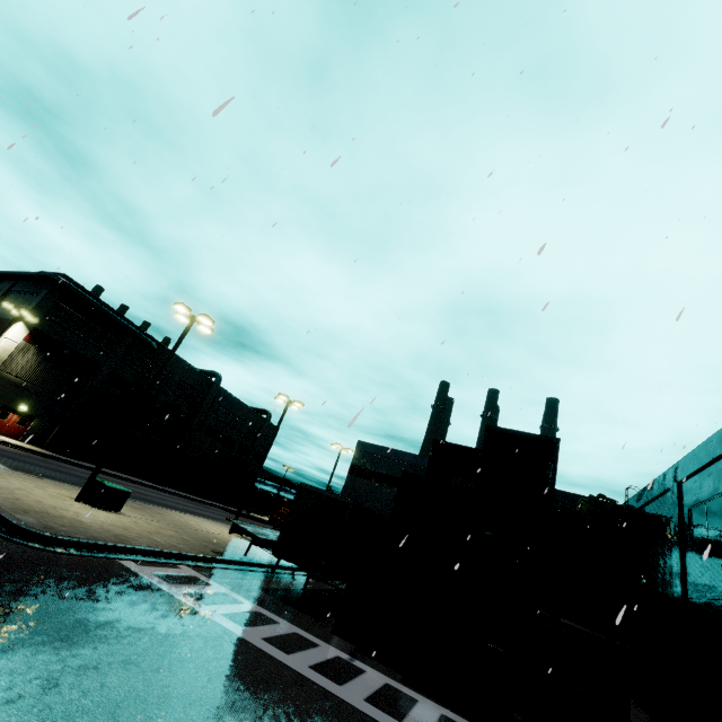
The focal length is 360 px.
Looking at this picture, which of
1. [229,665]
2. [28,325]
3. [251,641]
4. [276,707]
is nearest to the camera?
[276,707]

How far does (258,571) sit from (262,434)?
45177mm

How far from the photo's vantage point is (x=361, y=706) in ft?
23.9

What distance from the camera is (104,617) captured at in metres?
6.93

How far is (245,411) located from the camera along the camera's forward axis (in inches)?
2312

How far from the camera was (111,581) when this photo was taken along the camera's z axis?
8852 millimetres

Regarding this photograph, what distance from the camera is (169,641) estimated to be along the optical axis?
697cm

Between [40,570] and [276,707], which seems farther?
[40,570]

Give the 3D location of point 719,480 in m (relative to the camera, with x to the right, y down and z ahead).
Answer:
(14.25, 4.73, 14.36)

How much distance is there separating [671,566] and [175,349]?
88.1 feet

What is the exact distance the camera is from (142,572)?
10430 millimetres

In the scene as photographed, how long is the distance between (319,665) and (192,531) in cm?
1345

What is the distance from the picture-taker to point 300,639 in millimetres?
9875

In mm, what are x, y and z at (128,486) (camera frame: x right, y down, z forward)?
(-21033, 11357, 32594)

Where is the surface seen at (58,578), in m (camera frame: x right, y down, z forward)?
(-6.63, 4.76, 7.91)

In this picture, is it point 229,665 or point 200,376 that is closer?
point 229,665

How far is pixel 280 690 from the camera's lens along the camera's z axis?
21.9 ft

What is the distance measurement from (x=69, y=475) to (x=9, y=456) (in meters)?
3.54

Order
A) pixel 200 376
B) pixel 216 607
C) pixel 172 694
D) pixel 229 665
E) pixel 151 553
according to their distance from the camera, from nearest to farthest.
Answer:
pixel 172 694 → pixel 229 665 → pixel 216 607 → pixel 151 553 → pixel 200 376

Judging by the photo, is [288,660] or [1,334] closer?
[288,660]

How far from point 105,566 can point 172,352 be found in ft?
36.0

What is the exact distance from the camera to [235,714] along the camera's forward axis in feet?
17.9

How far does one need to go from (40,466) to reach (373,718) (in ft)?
91.1
